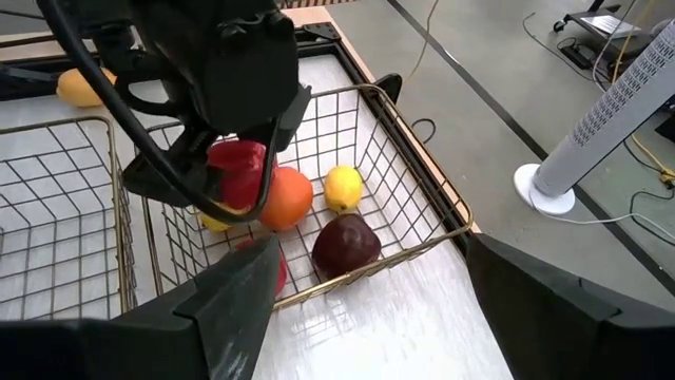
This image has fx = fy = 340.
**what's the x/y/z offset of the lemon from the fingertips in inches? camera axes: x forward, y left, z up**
[12.8, 0.4, 0.9]

